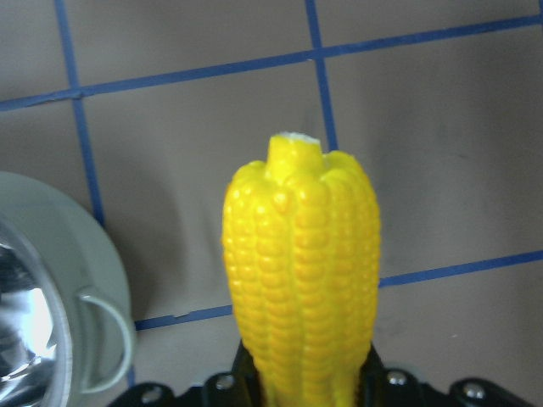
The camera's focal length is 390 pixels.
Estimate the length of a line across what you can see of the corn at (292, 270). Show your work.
Actual size ≈ 4.4 cm
Endpoints: (226, 270), (377, 270)
Apparent size = 377 − 226 = 151 px
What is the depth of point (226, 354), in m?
0.403
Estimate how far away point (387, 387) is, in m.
0.109
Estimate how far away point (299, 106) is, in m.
0.390
